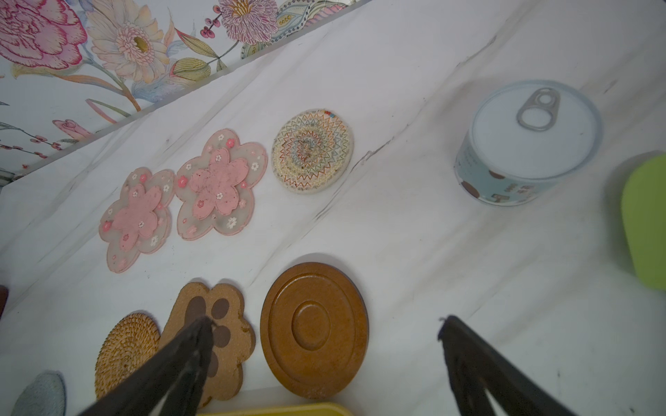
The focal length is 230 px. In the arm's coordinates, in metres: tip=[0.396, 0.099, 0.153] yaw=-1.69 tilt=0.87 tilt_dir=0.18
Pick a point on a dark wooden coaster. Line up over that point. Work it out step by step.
Dark wooden coaster: at (313, 329)
Where the gripper would land: (371, 305)
Offset right in the image ≈ -0.056 m
Offset up in the image ≈ -0.021 m
Image right, in the arm's axes = (cos(yaw), sin(yaw)) = (cos(-1.69), sin(-1.69)) = (-0.119, -0.993)
Image up, in the arm's axes = (-sin(yaw), cos(yaw)) = (0.993, -0.119)
Move = offset right · image right + offset up · image up = -0.056 · (-0.119, -0.993) + (-0.021) · (0.993, -0.119) = (-0.014, 0.058) m
Goal = tip + move = (0.396, 0.099) + (-0.014, 0.058) = (0.382, 0.157) m
Distance to move = √((-0.014)² + 0.058²) = 0.060 m
Lined up already (within 0.02 m)? 0.060 ≥ 0.02, so no
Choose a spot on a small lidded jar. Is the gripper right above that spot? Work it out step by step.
Small lidded jar: at (530, 144)
Where the gripper would land: (371, 305)
Offset right in the image ≈ 0.126 m
Offset up in the image ≈ 0.101 m
Image right, in the arm's axes = (cos(yaw), sin(yaw)) = (cos(-1.69), sin(-1.69)) = (-0.119, -0.993)
Image up, in the arm's axes = (-sin(yaw), cos(yaw)) = (0.993, -0.119)
Move = offset right · image right + offset up · image up = 0.126 · (-0.119, -0.993) + 0.101 · (0.993, -0.119) = (0.085, -0.137) m
Goal = tip + move = (0.396, 0.099) + (0.085, -0.137) = (0.481, -0.038) m
Distance to move = √(0.085² + (-0.137)²) = 0.161 m
Lined up (within 0.02 m)? 0.161 ≥ 0.02, so no
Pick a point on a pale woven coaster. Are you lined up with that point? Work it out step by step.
Pale woven coaster: at (312, 151)
Where the gripper would land: (371, 305)
Offset right in the image ≈ -0.056 m
Offset up in the image ≈ 0.159 m
Image right, in the arm's axes = (cos(yaw), sin(yaw)) = (cos(-1.69), sin(-1.69)) = (-0.119, -0.993)
Image up, in the arm's axes = (-sin(yaw), cos(yaw)) = (0.993, -0.119)
Move = offset right · image right + offset up · image up = -0.056 · (-0.119, -0.993) + 0.159 · (0.993, -0.119) = (0.165, 0.037) m
Goal = tip + move = (0.396, 0.099) + (0.165, 0.037) = (0.561, 0.136) m
Distance to move = √(0.165² + 0.037²) = 0.169 m
Lined up (within 0.02 m)? 0.169 ≥ 0.02, so no
